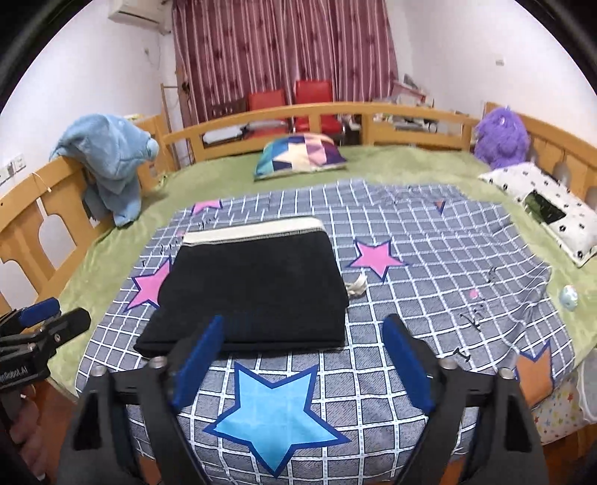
How far do you reckon the spot at pixel (367,372) is from the spot at pixel (148,263)?
A. 54.0cm
B. 31.5cm
A
What's the distance from my viewpoint to the spot at pixel (229,133)?
A. 177.1cm
B. 492.2cm
C. 295.2cm
A
Tell me how far into the scene the spot at pixel (326,160) sits, measured from the camera.
A. 22.8cm
B. 43.7cm
C. 159.8cm
D. 83.5cm
D
Is it the spot at pixel (367,372) or the spot at pixel (148,263) that's farther from the camera?
A. the spot at pixel (148,263)
B. the spot at pixel (367,372)
A
the camera and the spot at pixel (465,219) more than 20cm apart?
A. No
B. Yes
B
Could you estimate how far the spot at pixel (168,113) is from the camera?
A. 180.6cm
B. 286.0cm
A
I'm wondering how far the spot at pixel (398,381) is from the spot at pixel (229,133).
A. 100.1cm
B. 210.8cm
B
For this image, determine the depth of the spot at pixel (398,381).
A. 86.9cm
B. 164.3cm
C. 45.9cm
D. 24.3cm
D
